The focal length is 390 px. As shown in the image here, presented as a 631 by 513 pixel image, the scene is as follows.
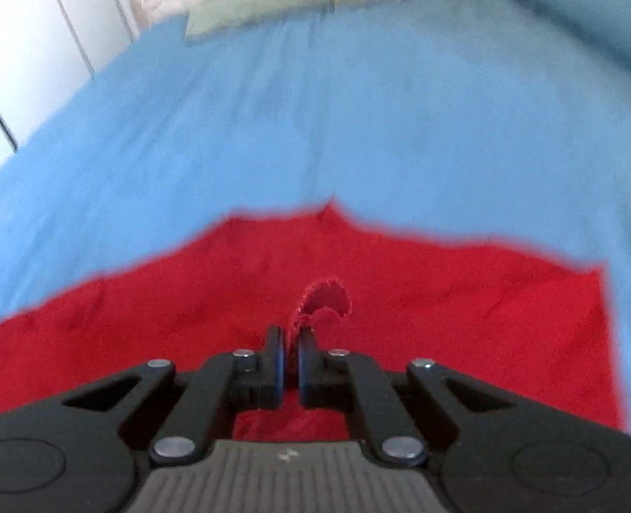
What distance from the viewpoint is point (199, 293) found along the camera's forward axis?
0.254m

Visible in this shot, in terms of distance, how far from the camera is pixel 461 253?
0.240 meters

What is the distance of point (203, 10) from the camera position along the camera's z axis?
0.815 meters

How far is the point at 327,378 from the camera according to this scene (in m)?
0.093

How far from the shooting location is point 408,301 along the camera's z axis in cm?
22.4

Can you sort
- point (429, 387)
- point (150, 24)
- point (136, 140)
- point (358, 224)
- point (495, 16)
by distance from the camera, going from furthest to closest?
point (150, 24) > point (495, 16) > point (136, 140) > point (358, 224) > point (429, 387)

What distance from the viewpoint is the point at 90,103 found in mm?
641

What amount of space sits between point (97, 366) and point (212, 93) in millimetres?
450

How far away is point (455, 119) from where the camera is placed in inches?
14.08

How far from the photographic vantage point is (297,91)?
0.468 m

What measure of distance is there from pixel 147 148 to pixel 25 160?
0.294 m

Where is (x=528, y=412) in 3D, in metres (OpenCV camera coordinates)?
(0.043, 0.031, 0.064)

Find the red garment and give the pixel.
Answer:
[324,305]

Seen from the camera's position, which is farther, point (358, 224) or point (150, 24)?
point (150, 24)

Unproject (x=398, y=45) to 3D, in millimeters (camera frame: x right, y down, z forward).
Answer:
(136, -329, 532)

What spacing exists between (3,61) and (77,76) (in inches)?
13.84

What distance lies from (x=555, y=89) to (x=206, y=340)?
462 millimetres

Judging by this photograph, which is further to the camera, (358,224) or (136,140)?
(136,140)
